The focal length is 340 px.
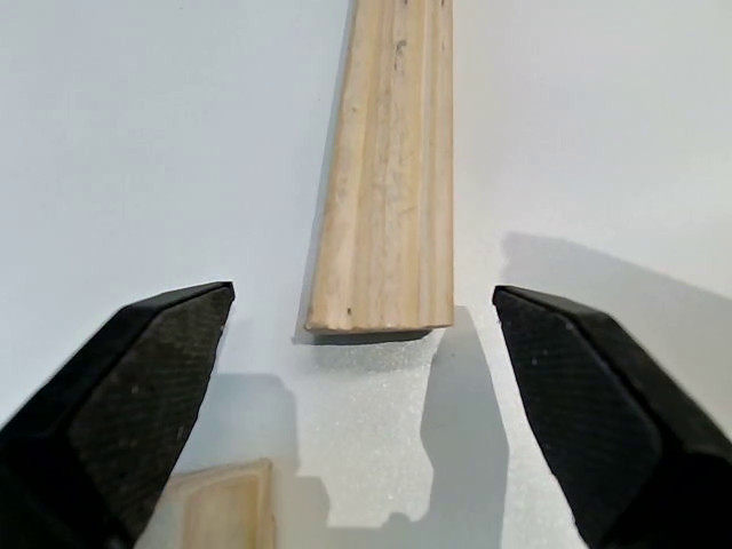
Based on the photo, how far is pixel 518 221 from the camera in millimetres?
122

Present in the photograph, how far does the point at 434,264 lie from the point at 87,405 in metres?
0.080

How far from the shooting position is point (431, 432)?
0.100 m

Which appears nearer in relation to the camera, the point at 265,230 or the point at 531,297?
the point at 531,297

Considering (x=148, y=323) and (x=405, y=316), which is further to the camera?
(x=405, y=316)

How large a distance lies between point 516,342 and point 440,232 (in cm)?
3.7

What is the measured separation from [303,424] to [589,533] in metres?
0.070

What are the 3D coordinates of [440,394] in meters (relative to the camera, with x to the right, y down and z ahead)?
(0.023, 0.033, 0.104)

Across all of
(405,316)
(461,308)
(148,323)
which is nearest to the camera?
(148,323)

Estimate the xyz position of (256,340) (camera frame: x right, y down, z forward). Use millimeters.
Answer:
(-34, 18, 109)

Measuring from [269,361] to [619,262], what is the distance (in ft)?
0.392

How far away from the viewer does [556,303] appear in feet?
0.244

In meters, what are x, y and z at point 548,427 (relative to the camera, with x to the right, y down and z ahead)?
(0.038, 0.030, 0.072)

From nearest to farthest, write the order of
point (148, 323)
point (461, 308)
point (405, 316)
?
point (148, 323), point (405, 316), point (461, 308)

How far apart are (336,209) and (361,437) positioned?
65 mm

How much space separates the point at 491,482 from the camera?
0.313ft

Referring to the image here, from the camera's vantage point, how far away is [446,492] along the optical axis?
0.094 metres

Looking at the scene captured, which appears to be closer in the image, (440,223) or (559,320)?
(559,320)

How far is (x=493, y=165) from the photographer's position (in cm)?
13.1

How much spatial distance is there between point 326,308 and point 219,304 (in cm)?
2.7

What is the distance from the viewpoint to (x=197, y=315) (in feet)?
0.261

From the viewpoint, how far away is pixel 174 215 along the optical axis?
0.403 feet

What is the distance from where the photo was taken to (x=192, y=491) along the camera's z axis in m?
0.090
